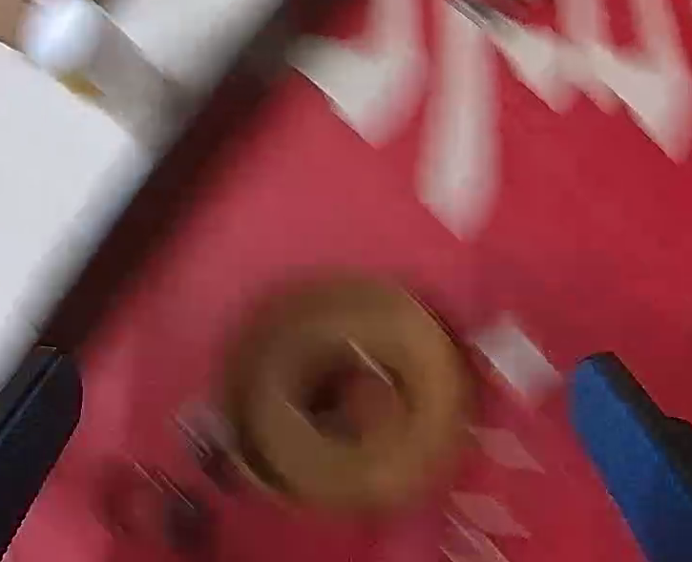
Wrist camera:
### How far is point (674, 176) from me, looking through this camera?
19.5 centimetres.

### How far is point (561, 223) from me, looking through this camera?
20.3 centimetres.

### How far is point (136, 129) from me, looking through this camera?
24.9 centimetres.

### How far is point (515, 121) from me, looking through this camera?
21.3 centimetres.

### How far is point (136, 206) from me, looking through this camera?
24.4 centimetres.

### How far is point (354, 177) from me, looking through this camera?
22.4 centimetres.

